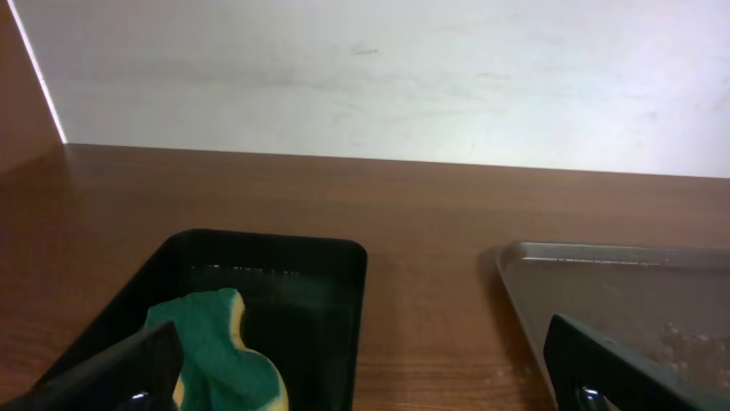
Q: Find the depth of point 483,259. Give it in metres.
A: 0.405
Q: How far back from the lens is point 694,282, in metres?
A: 0.381
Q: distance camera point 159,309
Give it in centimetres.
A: 27.7
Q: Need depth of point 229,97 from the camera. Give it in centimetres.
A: 58.1
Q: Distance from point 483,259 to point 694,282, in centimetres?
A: 21.6
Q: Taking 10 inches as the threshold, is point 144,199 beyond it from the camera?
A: Yes.
